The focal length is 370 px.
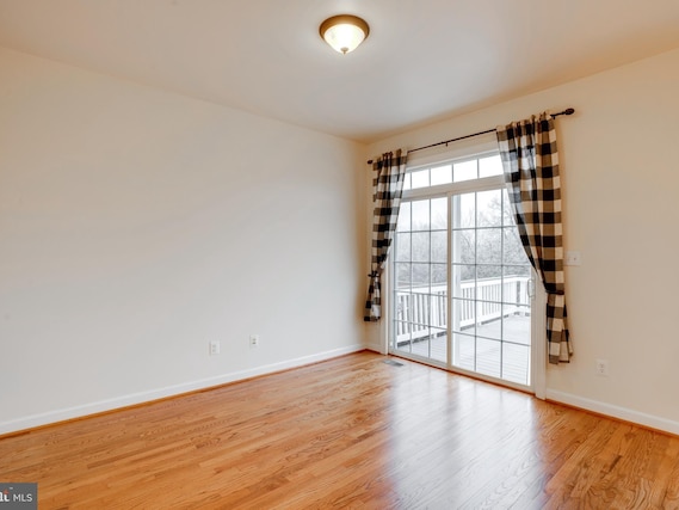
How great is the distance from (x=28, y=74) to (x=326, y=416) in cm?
323

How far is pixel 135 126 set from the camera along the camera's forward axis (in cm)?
301

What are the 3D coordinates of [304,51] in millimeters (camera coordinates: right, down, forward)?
(-237, -1385, 2553)

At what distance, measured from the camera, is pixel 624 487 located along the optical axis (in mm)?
1983

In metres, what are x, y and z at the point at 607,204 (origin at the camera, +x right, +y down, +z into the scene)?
(2.02, -0.38, 2.84)

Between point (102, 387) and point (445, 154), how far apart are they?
368 centimetres

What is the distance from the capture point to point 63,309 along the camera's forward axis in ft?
8.92

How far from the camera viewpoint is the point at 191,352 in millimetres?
3317

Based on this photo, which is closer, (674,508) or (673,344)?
(674,508)

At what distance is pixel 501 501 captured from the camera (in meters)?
1.88

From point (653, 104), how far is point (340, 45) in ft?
7.29

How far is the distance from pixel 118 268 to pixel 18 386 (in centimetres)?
100

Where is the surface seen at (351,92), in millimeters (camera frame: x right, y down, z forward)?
(100, -1385, 3194)

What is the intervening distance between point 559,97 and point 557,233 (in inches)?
43.7

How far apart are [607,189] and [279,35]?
2.60 metres

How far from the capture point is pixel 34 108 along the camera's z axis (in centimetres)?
261

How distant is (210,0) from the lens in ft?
6.70

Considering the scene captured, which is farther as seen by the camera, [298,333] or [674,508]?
[298,333]

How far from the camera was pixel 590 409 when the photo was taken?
9.59ft

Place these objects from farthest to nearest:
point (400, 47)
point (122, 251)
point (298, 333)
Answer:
1. point (298, 333)
2. point (122, 251)
3. point (400, 47)

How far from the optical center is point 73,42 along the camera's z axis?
2450 millimetres

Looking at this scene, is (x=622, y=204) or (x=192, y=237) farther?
(x=192, y=237)

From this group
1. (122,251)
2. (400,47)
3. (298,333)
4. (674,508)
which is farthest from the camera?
(298,333)
